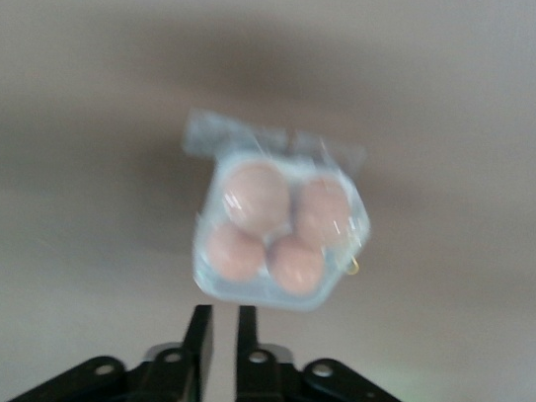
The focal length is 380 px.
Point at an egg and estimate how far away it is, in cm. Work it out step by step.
Position in the image: (256, 195)
Edges: (237, 168), (277, 228)
Apparent size = √((277 − 237)² + (228 − 168)²) = 72 px
Real size ≈ 4.8 cm
Depth = focal length × real size / apparent size = 380 × 4.8 / 72 = 25.3 cm
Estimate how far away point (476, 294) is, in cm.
40.8
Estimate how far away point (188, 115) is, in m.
0.258
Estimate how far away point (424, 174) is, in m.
0.313
